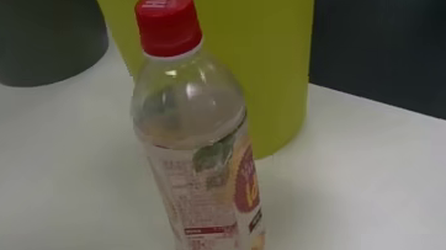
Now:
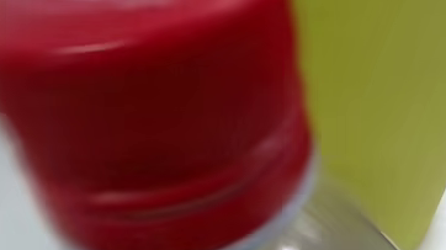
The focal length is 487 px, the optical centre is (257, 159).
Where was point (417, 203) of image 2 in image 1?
[277, 106]
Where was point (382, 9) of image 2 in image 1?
[226, 5]
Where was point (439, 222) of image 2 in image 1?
[306, 126]
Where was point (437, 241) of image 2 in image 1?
[304, 136]
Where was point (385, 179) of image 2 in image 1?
[252, 89]
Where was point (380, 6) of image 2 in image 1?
[224, 4]
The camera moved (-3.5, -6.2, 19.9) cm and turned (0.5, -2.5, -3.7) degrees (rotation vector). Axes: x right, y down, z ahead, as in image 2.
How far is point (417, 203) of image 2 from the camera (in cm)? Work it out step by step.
In image 1: (277, 106)
Lens distortion: small
With the camera's turn undone = (277, 106) rotated by (-0.5, 2.5, 3.7) degrees = (302, 112)
Parallax in x = 302 - 417 = -115 px
Pixels from centre = 302 - 257 = 45 px
Depth = (focal length · move right - pixels from centre · move ahead) / parallax = (487 · (-3.5) - 45 · 19.9) / (-115) = (-1704.5 - 895.5) / (-115) = -2600 / (-115) = 22.6 cm
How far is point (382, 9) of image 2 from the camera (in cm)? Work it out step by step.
In image 1: (226, 5)
Lens distortion: small
With the camera's turn undone = (226, 5) rotated by (-0.5, 2.5, 3.7) degrees = (257, 9)
Parallax in x = 257 - 382 = -125 px
Pixels from centre = 257 - 257 = 0 px
Depth = (focal length · move right - pixels from centre · move ahead) / parallax = (487 · (-3.5) - 0 · 19.9) / (-125) = (-1704.5 - 0) / (-125) = -1704.5 / (-125) = 13.6 cm
